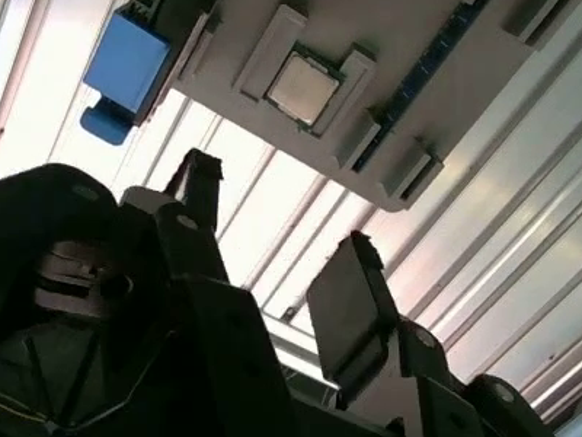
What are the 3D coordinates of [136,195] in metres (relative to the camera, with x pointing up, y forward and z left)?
(0.005, 0.122, 0.033)

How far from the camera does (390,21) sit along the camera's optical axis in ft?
1.092

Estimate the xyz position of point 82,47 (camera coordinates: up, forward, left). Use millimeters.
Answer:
(102, 341, 125)

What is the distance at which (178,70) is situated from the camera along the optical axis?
0.677ft

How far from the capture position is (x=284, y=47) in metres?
0.330

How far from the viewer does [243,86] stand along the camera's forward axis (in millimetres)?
339

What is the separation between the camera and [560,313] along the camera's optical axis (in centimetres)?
44.2

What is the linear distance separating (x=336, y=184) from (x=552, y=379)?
249 mm

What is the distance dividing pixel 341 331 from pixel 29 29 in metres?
0.293

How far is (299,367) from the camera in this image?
1.502ft

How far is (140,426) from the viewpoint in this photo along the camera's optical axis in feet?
0.238

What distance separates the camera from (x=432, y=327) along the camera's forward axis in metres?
0.445

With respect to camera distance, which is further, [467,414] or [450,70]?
[450,70]

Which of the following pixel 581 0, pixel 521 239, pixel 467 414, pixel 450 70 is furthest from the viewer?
pixel 521 239

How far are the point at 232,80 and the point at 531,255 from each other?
0.241 m

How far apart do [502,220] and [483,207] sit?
17 mm

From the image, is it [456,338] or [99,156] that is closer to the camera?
[99,156]

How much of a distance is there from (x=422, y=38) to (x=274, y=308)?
8.35 inches

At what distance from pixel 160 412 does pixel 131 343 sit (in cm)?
2.8

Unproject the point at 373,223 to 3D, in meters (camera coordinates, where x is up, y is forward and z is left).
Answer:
(-0.004, 0.403, -0.055)

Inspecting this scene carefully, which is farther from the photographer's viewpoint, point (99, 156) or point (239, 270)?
point (239, 270)

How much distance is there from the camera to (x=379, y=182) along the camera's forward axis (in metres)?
0.378

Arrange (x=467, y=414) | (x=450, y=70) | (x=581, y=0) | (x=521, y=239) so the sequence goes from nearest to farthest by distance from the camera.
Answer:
(x=467, y=414)
(x=581, y=0)
(x=450, y=70)
(x=521, y=239)
